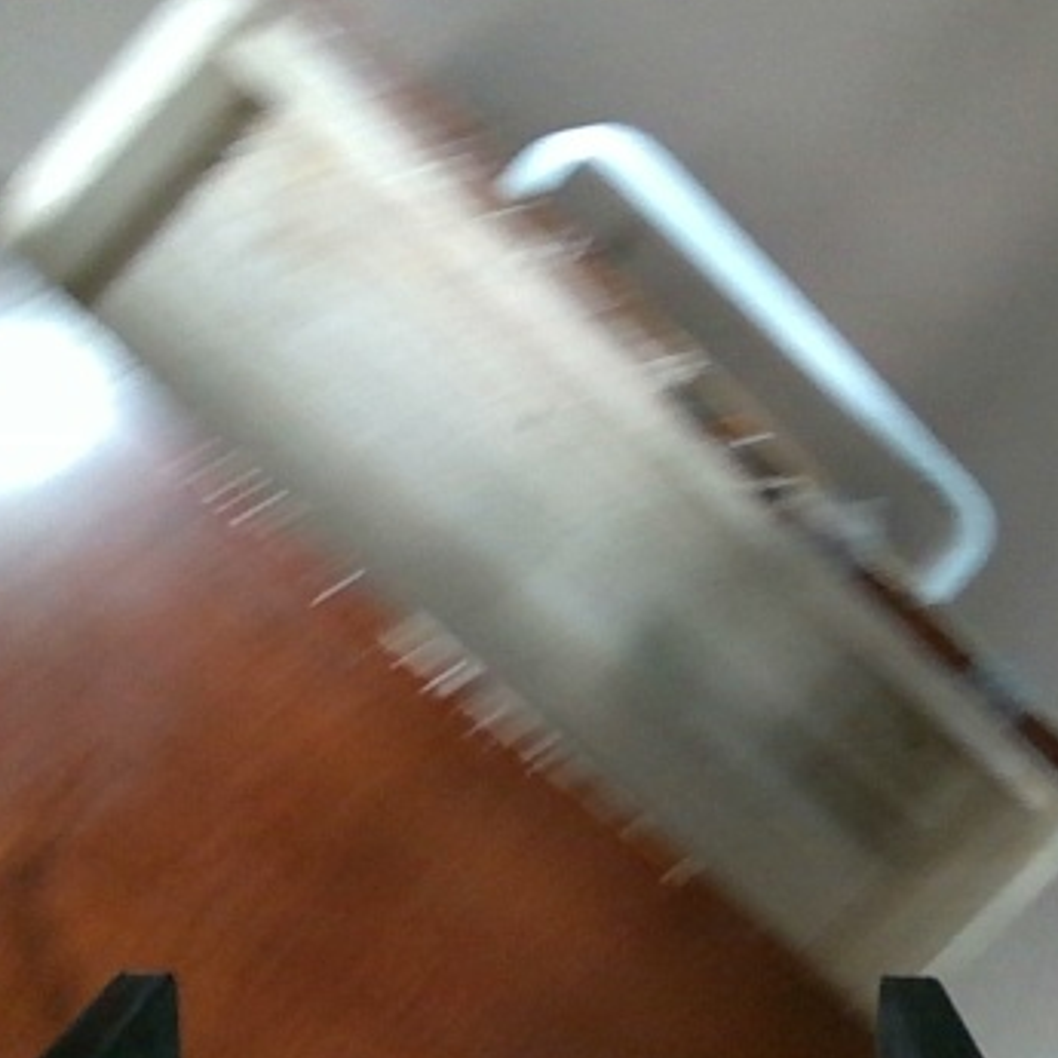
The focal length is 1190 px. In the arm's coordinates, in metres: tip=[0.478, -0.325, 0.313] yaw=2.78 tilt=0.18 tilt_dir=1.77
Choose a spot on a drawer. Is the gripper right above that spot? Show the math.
Drawer: pixel (535, 513)
Where the gripper would land: (512, 712)
Gap right in the image ~ 0.009 m
Gap up in the image ~ 0.032 m
Image right, in the arm's axes = (cos(yaw), sin(yaw)) = (cos(2.78), sin(2.78)) = (-0.935, 0.354)
Image up, in the arm's axes = (-sin(yaw), cos(yaw)) = (-0.354, -0.935)
Move = gap right * image right + gap up * image up = 0.009 * (-0.935, 0.354) + 0.032 * (-0.354, -0.935) = (-0.020, -0.027) m
New position = tip + move = (0.478, -0.325) + (-0.020, -0.027) = (0.458, -0.352) m
Distance to move = sqrt((-0.020)**2 + (-0.027)**2) = 0.034 m
Lined up (within 0.02 m)? 0.034 >= 0.02, so no
